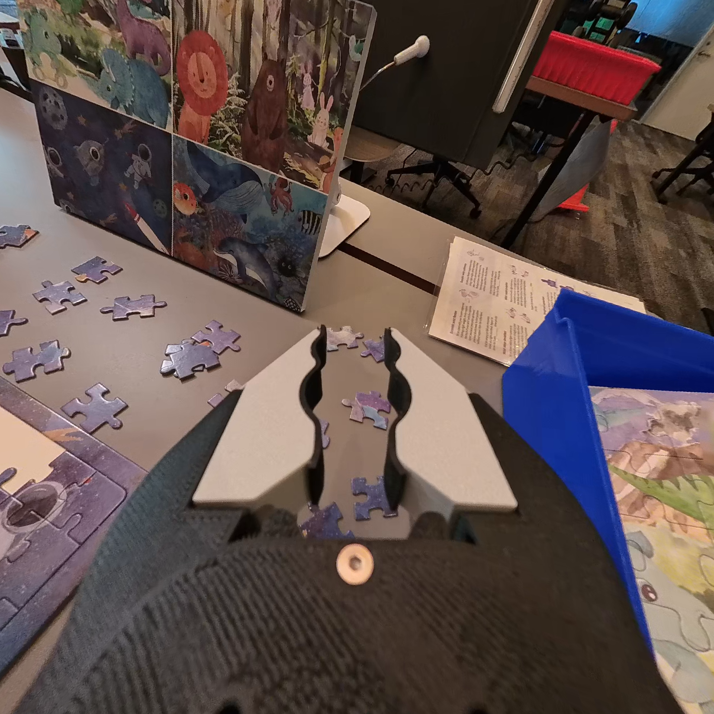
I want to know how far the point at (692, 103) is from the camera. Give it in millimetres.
4300
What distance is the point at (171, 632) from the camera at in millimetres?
43
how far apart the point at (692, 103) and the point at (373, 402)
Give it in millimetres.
7278
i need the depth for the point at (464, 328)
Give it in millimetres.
331
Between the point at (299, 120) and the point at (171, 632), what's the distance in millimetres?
286
